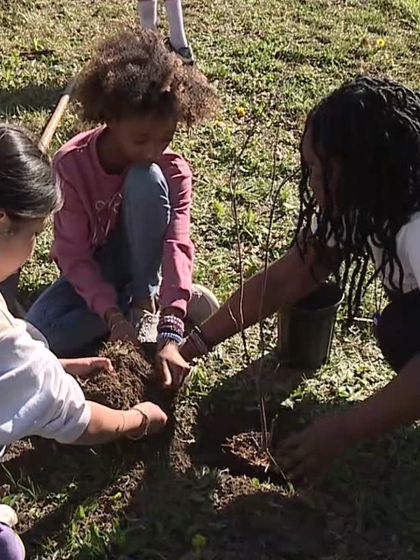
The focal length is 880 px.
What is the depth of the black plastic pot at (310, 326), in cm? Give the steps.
Endpoints: (325, 282), (304, 369)
Actual size ≈ 27.9 cm
Size in the image = √((325 − 304)² + (369 − 282)²) = 89 px
Depth = focal length × actual size ÷ size in the image = 880 × 27.9 ÷ 89 = 275.9 cm
